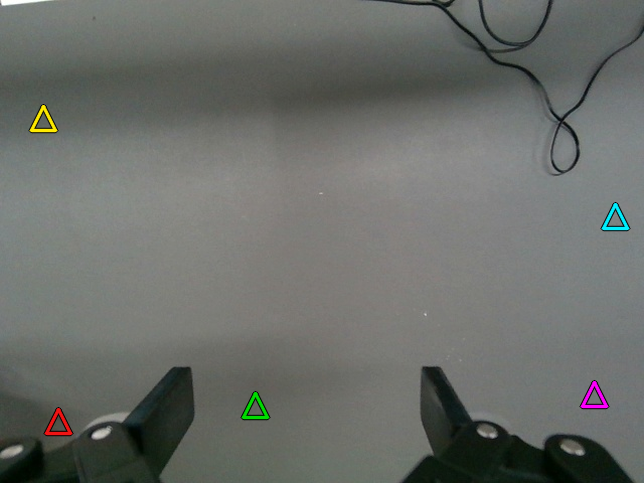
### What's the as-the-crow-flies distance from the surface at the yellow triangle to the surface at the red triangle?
46.7 centimeters

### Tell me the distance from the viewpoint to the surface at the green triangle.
58.5 centimeters

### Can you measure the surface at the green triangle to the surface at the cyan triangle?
58.5 centimeters

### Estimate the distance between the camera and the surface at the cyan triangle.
53.9 centimeters

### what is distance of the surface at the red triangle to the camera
60.6 centimeters

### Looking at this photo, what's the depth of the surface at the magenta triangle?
55.7 centimeters

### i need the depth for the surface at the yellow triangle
57.6 centimeters

